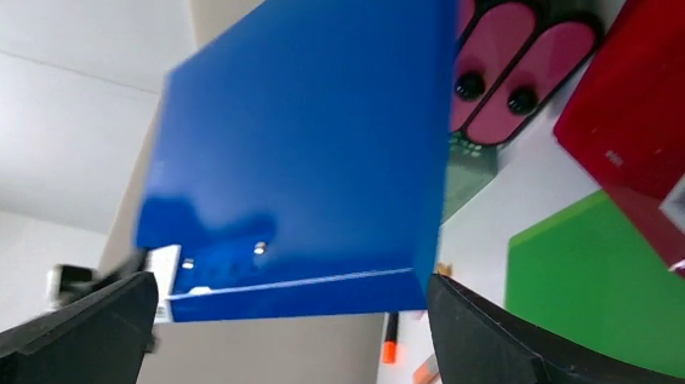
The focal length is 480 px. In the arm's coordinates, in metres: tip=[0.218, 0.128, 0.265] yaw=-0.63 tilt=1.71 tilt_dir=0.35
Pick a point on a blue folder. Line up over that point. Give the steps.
Blue folder: pixel (309, 143)
Going straight down, the gripper lands: right of the picture
Gap right in the picture ~ 0.033 m (measured in the arm's xy plane; from this camera angle, the point appears left of the landing spot)
Gap up in the picture ~ 0.121 m
Picture right, in the arm's axes = (cos(yaw), sin(yaw)) = (cos(-0.63), sin(-0.63)) = (0.808, -0.589)
Picture up, in the arm's axes = (-sin(yaw), cos(yaw)) = (0.589, 0.808)
Move = gap right * picture right + gap up * picture up = 0.033 * (0.808, -0.589) + 0.121 * (0.589, 0.808) = (0.098, 0.078) m
New position = tip + move = (0.218, 0.128) + (0.098, 0.078) = (0.316, 0.206) m
Length of the move = sqrt(0.098**2 + 0.078**2) = 0.125 m
Lined up already (within 0.02 m)? 0.125 >= 0.02, so no
